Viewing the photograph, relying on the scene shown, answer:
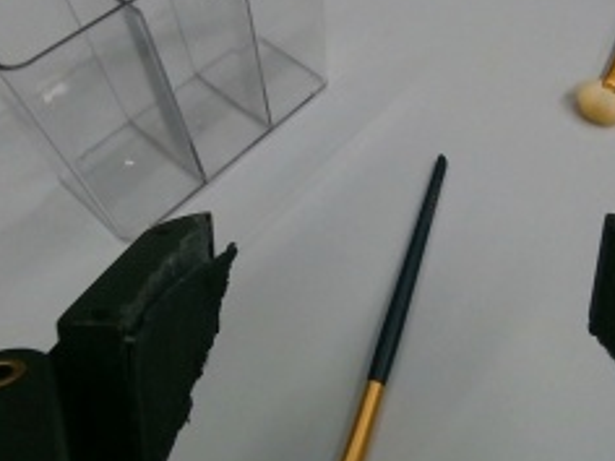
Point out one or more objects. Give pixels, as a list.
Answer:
- clear plastic divided organiser [149, 58]

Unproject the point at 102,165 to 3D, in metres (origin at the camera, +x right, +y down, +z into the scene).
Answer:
(-0.074, -0.024, 0.212)

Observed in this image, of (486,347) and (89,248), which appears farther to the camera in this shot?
(89,248)

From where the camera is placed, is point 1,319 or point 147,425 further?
point 1,319

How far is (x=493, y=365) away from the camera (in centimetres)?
21.2

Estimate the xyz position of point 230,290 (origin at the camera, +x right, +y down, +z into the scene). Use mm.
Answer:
(-31, 24, 237)

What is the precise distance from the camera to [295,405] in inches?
8.33

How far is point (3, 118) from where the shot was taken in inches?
11.55

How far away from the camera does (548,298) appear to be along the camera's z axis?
0.223 m

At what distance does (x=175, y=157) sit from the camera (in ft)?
0.774

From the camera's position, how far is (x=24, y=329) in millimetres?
235

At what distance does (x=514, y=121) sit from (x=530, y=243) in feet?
0.223

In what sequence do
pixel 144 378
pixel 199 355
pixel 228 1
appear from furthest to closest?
pixel 228 1, pixel 199 355, pixel 144 378

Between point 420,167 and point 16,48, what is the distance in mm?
170

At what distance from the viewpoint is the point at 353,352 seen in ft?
0.719

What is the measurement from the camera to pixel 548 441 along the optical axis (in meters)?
0.197

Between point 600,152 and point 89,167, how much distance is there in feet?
0.730

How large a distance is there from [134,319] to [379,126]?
218mm
